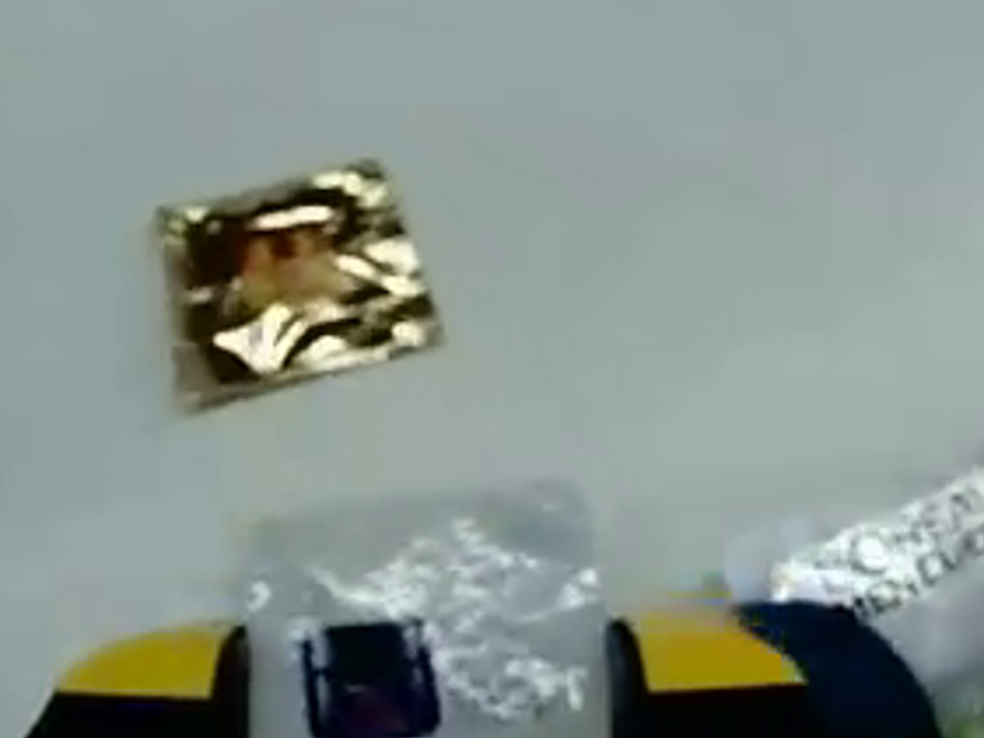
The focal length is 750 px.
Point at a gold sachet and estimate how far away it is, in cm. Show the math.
Location: (295, 281)
Edges: (174, 310), (418, 249)
Apparent span = √((418 - 174)² + (310 - 249)²) = 252 px
Real span ≈ 6.4 cm
Distance = focal length × real span / apparent span = 750 × 6.4 / 252 = 19.0 cm
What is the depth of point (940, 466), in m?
0.15
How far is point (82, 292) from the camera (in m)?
0.18
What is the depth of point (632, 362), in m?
0.17
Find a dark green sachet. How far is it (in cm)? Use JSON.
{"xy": [982, 676], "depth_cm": 11.7}
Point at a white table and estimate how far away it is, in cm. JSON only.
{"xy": [614, 47], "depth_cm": 24.1}
